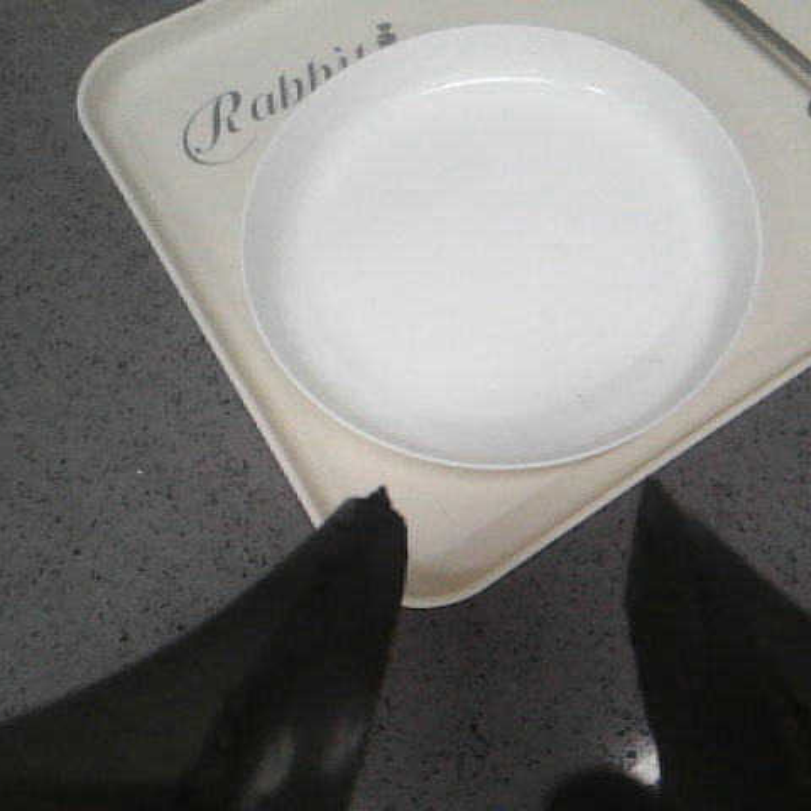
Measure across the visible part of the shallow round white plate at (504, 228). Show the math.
True size ≈ 18.5 cm
Edge pixels: (244, 246), (759, 246)
Size in the image = 759 - 244 = 515 px
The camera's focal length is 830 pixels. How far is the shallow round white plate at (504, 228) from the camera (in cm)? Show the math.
Depth = focal length * true size / size in the image = 830 * 18.5 / 515 = 29.8 cm
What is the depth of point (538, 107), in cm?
34.0
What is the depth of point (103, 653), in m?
0.26
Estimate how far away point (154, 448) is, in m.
0.28
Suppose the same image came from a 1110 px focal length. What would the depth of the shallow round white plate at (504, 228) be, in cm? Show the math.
Depth = focal length * true size / size in the image = 1110 * 18.5 / 515 = 39.9 cm
